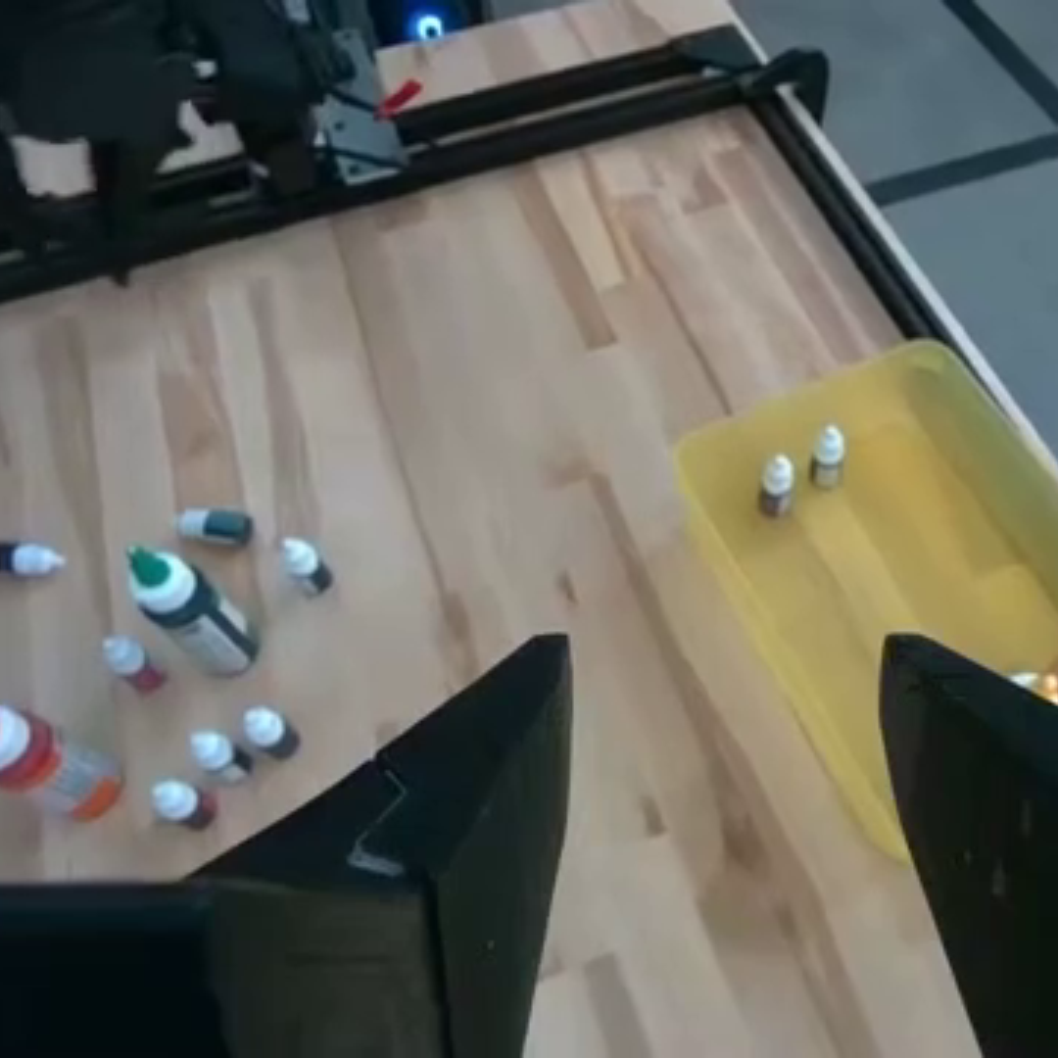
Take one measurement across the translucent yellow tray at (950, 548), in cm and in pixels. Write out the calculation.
Real span ≈ 19.9 cm
Edge pixels: (771, 666), (1030, 449)
Span in the image = sqrt((1030 - 771)^2 + (666 - 449)^2) = 338 px
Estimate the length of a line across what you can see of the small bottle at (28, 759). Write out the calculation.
Real span ≈ 3.2 cm
Edge pixels: (15, 787), (46, 724)
Span in the image = sqrt((46 - 15)^2 + (787 - 724)^2) = 70 px
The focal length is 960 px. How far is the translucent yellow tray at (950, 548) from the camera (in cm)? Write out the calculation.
Distance = focal length * real span / span in the image = 960 * 19.9 / 338 = 56.5 cm
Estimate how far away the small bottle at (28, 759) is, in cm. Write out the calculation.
Distance = focal length * real span / span in the image = 960 * 3.2 / 70 = 43.9 cm
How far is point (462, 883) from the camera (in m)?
0.064
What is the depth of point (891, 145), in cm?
204.4
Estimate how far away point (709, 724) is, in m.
0.527
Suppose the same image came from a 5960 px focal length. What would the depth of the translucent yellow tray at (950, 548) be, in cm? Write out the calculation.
Distance = focal length * real span / span in the image = 5960 * 19.9 / 338 = 350.9 cm
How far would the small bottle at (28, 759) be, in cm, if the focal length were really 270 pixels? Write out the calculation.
Distance = focal length * real span / span in the image = 270 * 3.2 / 70 = 12.3 cm
